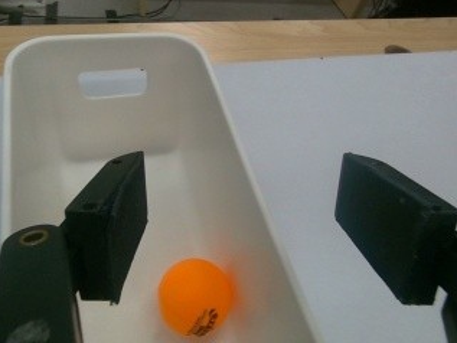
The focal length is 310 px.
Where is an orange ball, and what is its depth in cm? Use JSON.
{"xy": [193, 284], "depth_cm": 16.7}
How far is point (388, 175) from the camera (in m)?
0.09
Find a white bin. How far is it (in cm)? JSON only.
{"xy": [74, 127], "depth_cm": 20.9}
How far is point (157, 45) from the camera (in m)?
0.18
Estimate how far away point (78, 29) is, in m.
0.35
